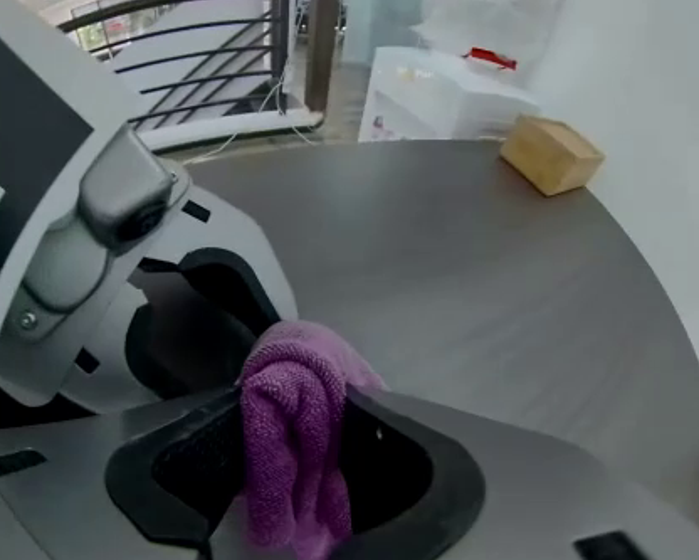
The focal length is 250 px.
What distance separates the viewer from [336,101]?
7.192 feet

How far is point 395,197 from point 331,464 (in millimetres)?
249

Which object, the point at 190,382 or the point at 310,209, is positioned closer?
the point at 190,382

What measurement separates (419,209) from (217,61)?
2840mm

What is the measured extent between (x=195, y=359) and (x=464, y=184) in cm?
35.4

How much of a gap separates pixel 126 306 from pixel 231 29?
290.9 centimetres

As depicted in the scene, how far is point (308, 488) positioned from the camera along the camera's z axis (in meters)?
0.084

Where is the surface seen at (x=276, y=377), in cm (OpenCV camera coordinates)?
(-2.5, 3.5, 8.5)

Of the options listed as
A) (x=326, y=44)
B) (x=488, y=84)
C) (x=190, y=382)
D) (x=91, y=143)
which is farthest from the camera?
(x=326, y=44)

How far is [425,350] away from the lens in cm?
18.3

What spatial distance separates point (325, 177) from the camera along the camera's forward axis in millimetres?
267

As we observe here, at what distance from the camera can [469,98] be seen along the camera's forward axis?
36.1 cm

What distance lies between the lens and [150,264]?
80mm

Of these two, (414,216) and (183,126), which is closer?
(414,216)

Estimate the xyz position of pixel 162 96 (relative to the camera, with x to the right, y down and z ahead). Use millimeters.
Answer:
(-1636, -1694, 1560)

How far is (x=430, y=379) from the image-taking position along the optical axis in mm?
172

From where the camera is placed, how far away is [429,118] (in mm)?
433

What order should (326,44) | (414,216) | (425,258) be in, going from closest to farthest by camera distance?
(425,258)
(414,216)
(326,44)

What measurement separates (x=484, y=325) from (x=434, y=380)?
70 mm

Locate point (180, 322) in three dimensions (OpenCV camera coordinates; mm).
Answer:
(-117, 32, 152)

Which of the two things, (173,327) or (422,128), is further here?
(422,128)

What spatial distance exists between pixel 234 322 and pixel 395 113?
0.554 meters

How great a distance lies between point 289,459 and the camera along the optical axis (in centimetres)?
8.1
